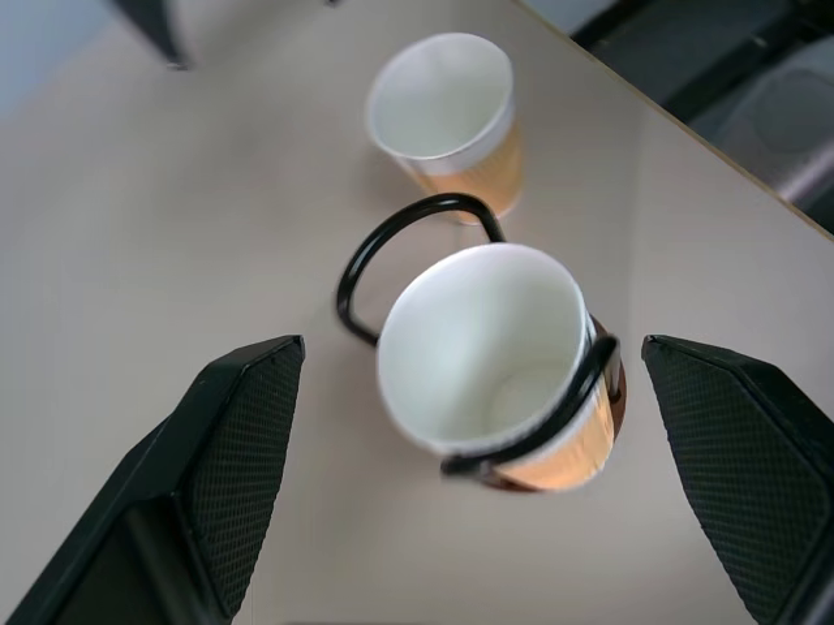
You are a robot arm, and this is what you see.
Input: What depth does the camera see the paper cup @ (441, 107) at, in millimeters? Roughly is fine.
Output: 268
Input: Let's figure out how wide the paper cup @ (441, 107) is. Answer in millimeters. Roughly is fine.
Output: 68
